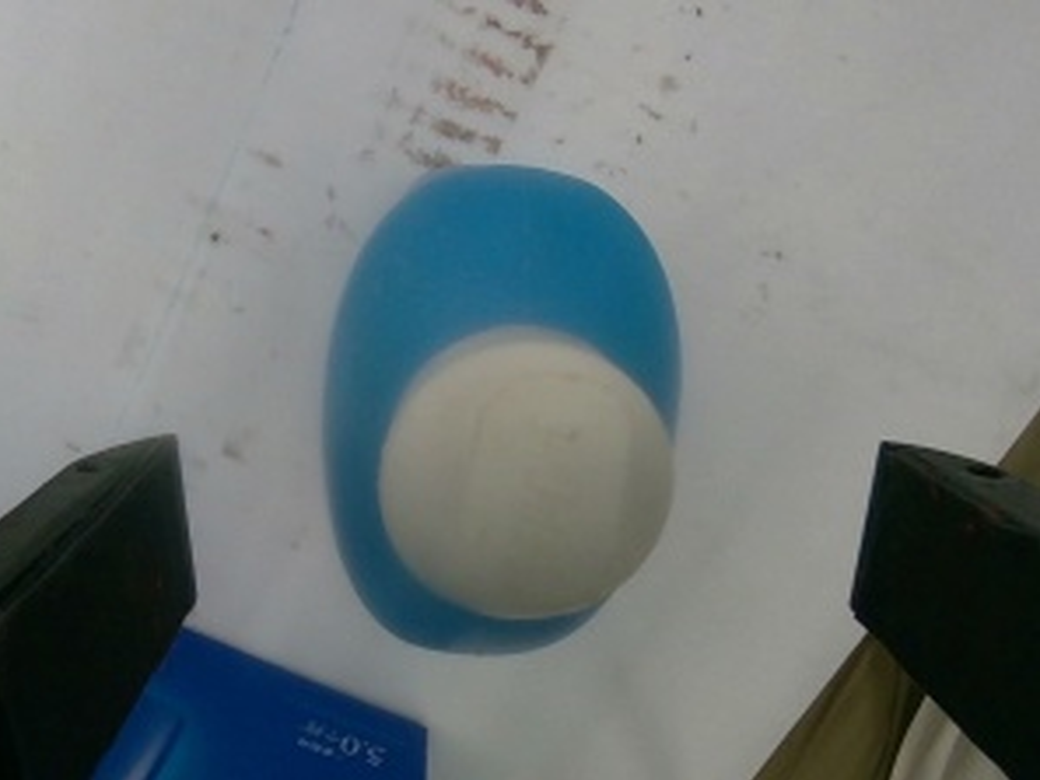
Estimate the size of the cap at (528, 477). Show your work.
Actual size ≈ 3.0 cm
Edge pixels: (395, 410), (652, 539)
Size in the image = √((652 - 395)² + (539 - 410)²) = 288 px
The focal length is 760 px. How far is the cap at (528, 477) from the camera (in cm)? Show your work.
Distance = focal length × actual size / size in the image = 760 × 3.0 / 288 = 7.9 cm
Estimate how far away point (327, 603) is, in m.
0.292
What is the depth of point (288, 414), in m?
0.274
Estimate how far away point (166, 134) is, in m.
0.246
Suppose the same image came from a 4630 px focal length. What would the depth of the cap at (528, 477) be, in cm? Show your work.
Distance = focal length × actual size / size in the image = 4630 × 3.0 / 288 = 48.2 cm
